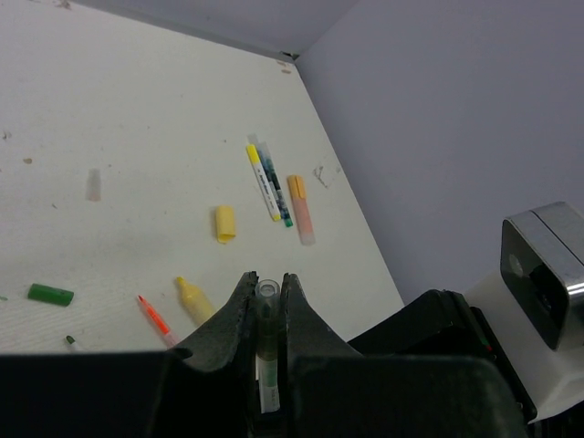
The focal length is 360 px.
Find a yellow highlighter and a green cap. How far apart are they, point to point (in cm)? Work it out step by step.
Yellow highlighter: at (195, 300), depth ≈ 37.4 cm
Green cap: at (39, 292), depth ≈ 28.2 cm
Offset in the image plane ≈ 10.3 cm
Depth offset = 37.4 − 28.2 = 9.2 cm
Distance = √(offset in the image plane² + depth offset²) = √(10.3² + 9.2²) = 13.8 cm
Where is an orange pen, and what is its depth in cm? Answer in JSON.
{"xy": [167, 333], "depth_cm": 34.4}
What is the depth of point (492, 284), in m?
0.162
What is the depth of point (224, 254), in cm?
43.6
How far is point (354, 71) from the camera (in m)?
0.738
